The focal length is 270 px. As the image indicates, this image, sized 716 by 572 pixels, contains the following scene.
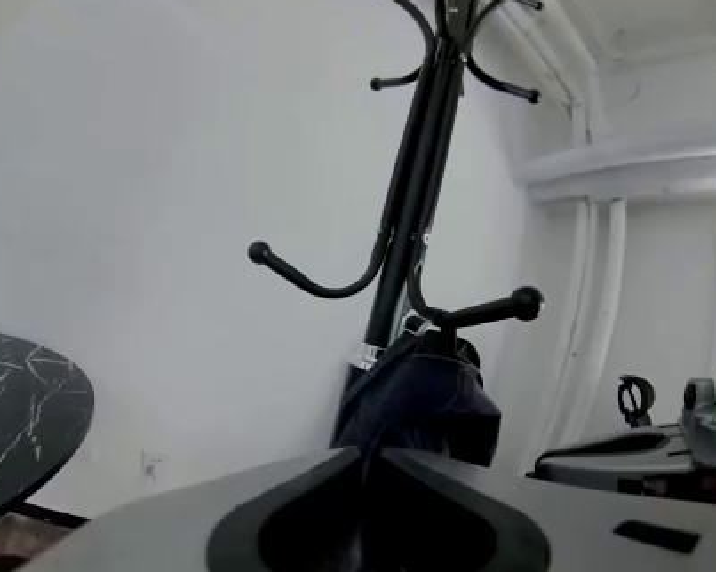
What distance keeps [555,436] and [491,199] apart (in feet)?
4.173

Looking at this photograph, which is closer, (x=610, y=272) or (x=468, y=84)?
(x=610, y=272)

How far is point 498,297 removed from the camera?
1338 millimetres

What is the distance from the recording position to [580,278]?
1174 millimetres

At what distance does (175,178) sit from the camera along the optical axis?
2.209ft

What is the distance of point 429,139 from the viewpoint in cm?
25.4

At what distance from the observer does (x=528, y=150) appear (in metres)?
1.464

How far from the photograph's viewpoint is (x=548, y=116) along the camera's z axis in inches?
60.42

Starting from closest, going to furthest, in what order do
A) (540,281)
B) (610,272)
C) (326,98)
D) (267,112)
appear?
(267,112) → (326,98) → (610,272) → (540,281)

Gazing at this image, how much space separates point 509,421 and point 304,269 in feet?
4.475

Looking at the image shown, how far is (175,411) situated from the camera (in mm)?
675

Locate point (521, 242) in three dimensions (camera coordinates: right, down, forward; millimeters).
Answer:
(960, -277, 1436)

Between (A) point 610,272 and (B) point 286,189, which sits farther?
(A) point 610,272

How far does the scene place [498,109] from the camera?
130.5 centimetres

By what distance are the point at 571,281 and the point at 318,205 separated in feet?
4.343

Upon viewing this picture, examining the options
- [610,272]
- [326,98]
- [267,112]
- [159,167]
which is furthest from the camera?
[610,272]

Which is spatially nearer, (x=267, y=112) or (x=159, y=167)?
(x=159, y=167)

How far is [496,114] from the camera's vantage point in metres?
1.294

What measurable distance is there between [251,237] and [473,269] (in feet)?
3.210

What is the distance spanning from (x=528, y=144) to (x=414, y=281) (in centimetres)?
185.3

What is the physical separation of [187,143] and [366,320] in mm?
816

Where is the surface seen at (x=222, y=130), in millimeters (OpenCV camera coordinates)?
(-406, -476, 724)

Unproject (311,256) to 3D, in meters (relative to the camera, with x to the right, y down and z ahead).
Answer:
(-0.149, -0.096, 0.867)
